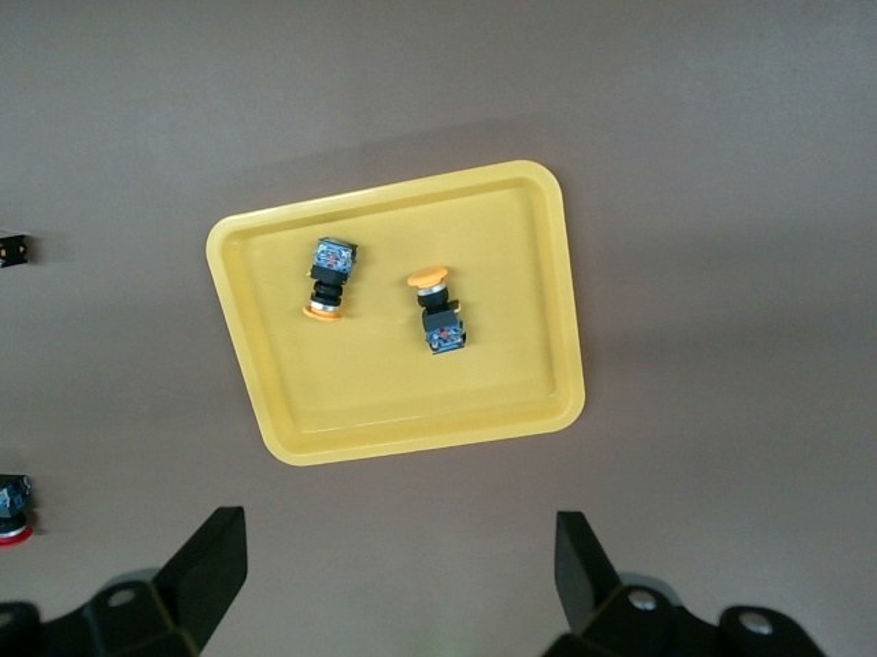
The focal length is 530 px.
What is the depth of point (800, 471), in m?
0.558
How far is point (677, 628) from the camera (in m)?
0.100
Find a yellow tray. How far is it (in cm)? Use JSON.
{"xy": [354, 386], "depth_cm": 56.1}
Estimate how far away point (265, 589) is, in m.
0.645
